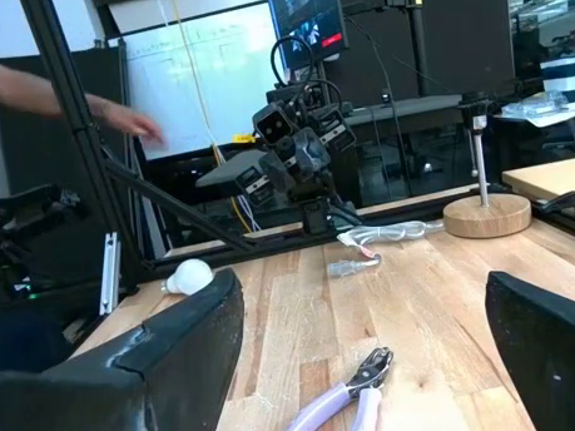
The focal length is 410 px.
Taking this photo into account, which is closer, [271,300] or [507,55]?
[271,300]

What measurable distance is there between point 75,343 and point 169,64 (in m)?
2.721

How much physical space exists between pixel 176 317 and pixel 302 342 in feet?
1.324

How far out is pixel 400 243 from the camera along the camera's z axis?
2.228ft

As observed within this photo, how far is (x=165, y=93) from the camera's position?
3018 millimetres

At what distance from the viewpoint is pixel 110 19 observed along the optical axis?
10.397ft

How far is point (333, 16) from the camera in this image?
1098 millimetres

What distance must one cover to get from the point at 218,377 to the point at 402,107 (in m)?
1.153

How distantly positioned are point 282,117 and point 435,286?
12.52 inches

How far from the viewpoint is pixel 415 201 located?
0.867 m

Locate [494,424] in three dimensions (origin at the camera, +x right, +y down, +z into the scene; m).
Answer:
(0.155, 0.157, 0.285)

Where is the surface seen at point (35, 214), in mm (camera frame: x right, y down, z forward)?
(-458, -1, 788)

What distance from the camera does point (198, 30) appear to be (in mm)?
2910

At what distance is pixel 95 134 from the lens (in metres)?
0.732

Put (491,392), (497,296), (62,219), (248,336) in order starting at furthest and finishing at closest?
(62,219), (248,336), (491,392), (497,296)

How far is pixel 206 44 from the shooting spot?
292.3 centimetres

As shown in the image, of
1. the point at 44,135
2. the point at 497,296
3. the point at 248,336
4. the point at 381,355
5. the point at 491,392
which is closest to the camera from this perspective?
the point at 497,296

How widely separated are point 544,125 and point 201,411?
237.0 cm

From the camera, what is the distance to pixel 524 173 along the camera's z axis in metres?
0.969

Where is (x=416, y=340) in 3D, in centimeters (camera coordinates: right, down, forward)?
(13.5, 13.0, 41.0)

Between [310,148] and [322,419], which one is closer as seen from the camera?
[322,419]

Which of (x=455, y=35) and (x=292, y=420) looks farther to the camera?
(x=455, y=35)

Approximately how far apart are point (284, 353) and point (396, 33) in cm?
142.7
